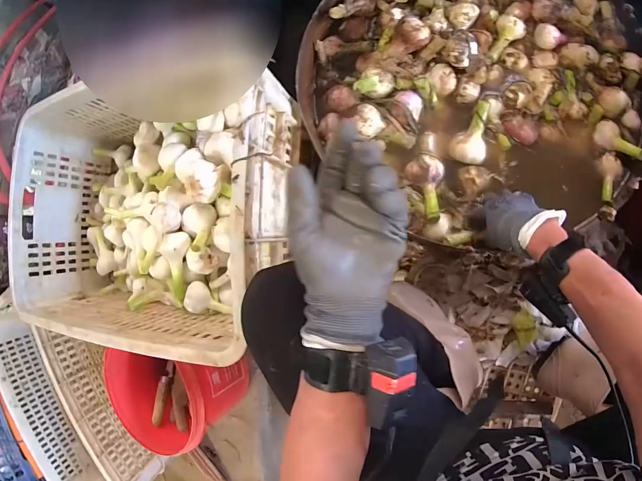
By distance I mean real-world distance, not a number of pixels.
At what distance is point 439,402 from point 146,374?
1.992ft

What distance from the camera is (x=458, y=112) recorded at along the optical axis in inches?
20.42

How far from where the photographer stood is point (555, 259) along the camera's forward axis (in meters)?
0.297

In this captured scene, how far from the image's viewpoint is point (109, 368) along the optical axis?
61.6cm

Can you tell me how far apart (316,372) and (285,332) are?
0.137 feet

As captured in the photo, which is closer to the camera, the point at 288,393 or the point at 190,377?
the point at 288,393

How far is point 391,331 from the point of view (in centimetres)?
35.0

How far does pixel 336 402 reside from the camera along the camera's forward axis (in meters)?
0.266

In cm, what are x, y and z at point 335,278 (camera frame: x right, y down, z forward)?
(1.0, 2.7, 26.1)

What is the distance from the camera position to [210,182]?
0.457 metres

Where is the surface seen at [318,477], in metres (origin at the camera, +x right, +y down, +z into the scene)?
(-0.013, 0.197, 0.260)

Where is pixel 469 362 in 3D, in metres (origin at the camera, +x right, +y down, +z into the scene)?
(0.217, 0.185, 0.494)

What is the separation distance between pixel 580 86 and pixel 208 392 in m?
0.821

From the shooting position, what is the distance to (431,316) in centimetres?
55.2

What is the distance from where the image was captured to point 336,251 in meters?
0.260

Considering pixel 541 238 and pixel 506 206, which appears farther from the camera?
pixel 506 206

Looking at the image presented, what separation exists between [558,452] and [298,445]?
0.253 metres

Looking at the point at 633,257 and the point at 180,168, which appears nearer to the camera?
the point at 180,168

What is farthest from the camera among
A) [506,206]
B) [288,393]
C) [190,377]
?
[190,377]

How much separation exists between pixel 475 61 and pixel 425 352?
1.374 feet

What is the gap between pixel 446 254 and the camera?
582mm

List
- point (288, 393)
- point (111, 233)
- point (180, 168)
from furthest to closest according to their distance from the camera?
point (111, 233)
point (180, 168)
point (288, 393)

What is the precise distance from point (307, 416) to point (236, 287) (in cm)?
14.1
